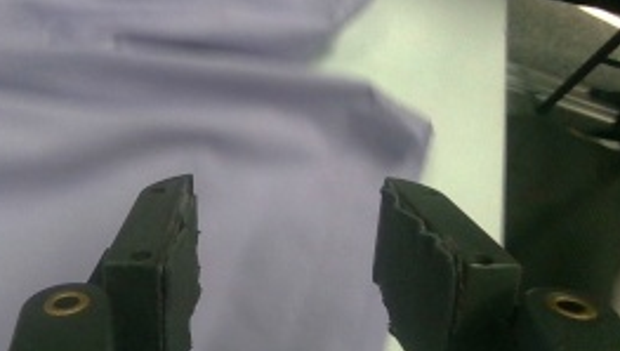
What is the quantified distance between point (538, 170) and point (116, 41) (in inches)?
9.08

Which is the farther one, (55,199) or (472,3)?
(472,3)

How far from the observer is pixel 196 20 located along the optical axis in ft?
0.84

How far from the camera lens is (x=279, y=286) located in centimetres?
18.0

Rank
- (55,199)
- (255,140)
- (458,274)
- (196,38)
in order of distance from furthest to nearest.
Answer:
(196,38) → (255,140) → (55,199) → (458,274)

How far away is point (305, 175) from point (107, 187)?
79 millimetres

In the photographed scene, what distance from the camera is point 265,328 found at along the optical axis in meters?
0.17

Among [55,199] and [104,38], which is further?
[104,38]

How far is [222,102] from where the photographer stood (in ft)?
0.75

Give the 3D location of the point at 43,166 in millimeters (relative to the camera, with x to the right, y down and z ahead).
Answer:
(-104, -4, 188)

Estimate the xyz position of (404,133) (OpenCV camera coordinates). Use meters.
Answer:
(0.041, -0.019, 0.239)

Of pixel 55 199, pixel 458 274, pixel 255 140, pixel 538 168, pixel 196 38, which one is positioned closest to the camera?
pixel 458 274

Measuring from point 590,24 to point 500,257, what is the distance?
1617mm

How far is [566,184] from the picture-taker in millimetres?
285

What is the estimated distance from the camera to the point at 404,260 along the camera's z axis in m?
0.09

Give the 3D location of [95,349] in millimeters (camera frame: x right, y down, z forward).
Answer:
(-25, 21, 57)

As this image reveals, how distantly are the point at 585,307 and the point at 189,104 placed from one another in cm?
18.0

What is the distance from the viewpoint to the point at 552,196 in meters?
0.28

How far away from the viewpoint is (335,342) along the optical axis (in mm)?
172

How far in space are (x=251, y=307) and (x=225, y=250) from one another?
0.077 ft

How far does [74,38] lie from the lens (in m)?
0.23

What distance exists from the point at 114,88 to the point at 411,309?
0.18 meters

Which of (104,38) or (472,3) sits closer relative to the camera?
(104,38)
